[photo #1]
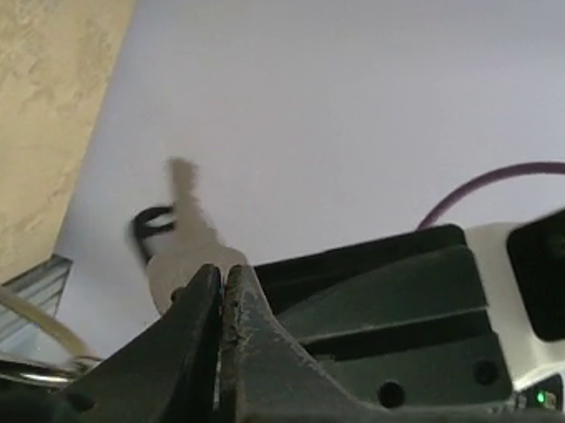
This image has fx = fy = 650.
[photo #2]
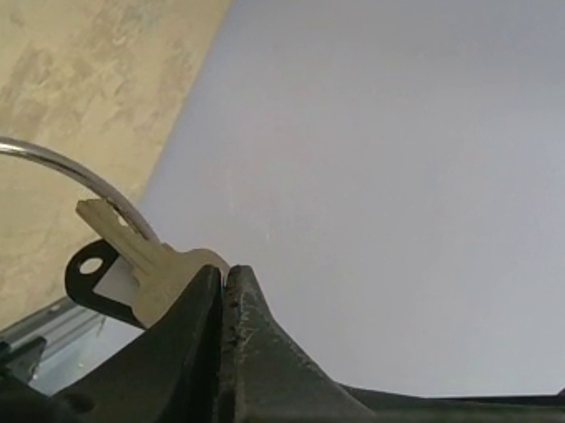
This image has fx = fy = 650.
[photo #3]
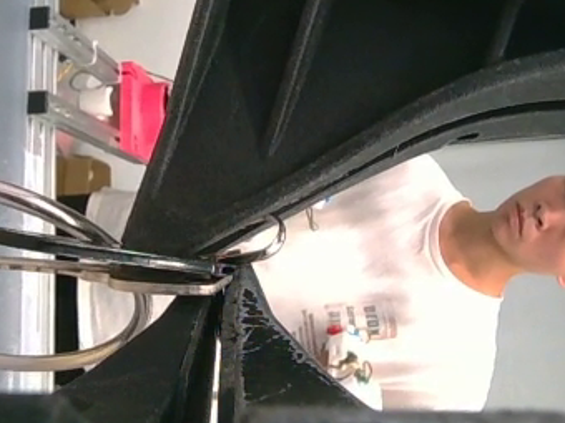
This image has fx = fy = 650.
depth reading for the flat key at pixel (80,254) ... 12.4 cm
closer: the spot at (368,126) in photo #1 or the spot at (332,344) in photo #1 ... the spot at (332,344) in photo #1
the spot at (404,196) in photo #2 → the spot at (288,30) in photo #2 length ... 26.1 cm
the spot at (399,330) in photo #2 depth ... 86.1 cm
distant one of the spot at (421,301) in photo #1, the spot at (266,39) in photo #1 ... the spot at (266,39) in photo #1
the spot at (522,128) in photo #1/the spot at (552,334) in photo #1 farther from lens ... the spot at (522,128) in photo #1
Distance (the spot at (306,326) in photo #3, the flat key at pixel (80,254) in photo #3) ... 95.1 cm
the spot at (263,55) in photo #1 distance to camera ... 84.7 cm
